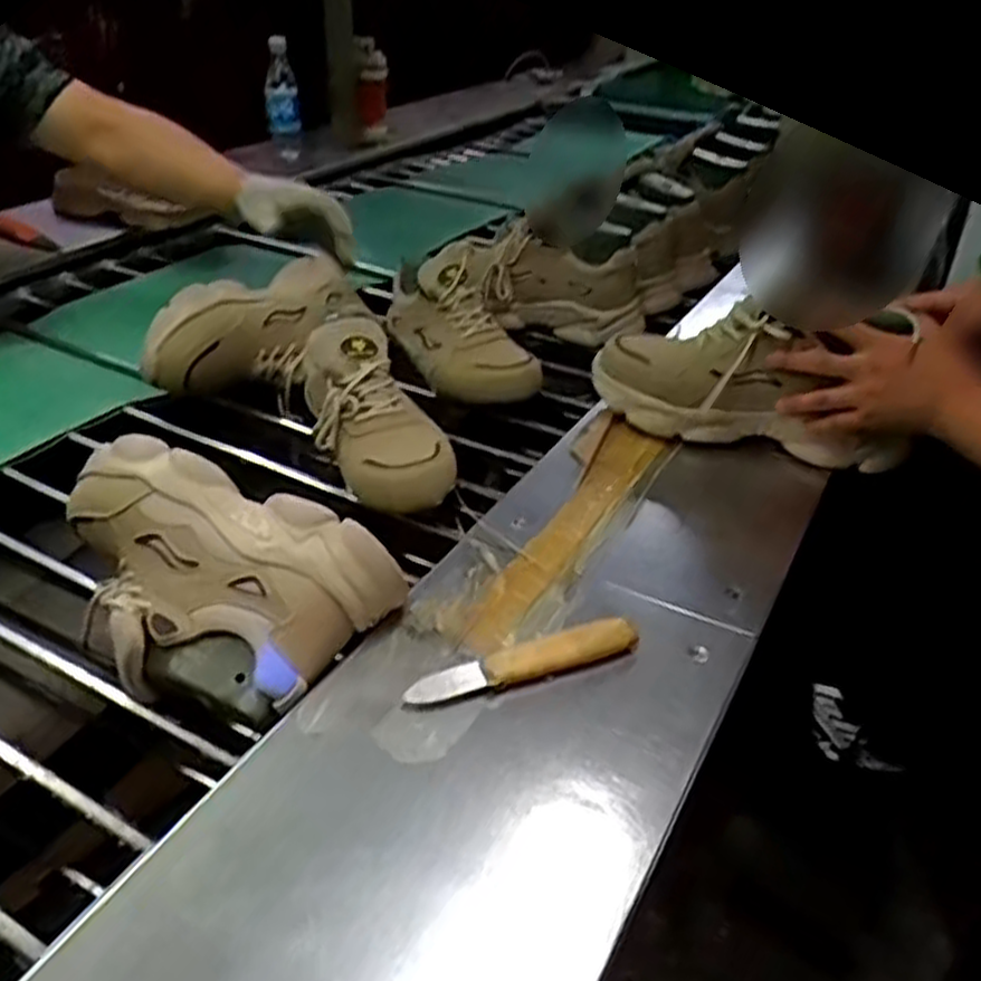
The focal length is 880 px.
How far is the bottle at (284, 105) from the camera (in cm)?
158.9
